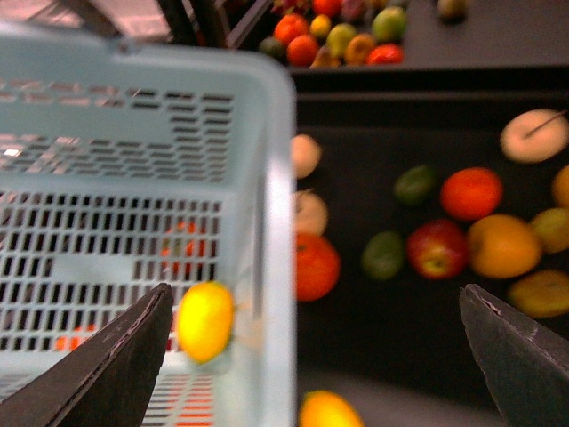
Down or up in the picture: which way must the lemon at pixel column 204, row 320 go to end up at the basket at pixel column 279, row 205? -> Up
As pictured, are the gripper fingers to the right or the left of the lemon at pixel column 204, row 320? -> Right
In the picture, does the basket at pixel column 279, row 205 sit to the left or to the right of the jaws of the gripper? -> Left
compared to the lemon at pixel column 204, row 320, is the basket at pixel column 279, row 205 closer to or farther from the camera? -> Closer
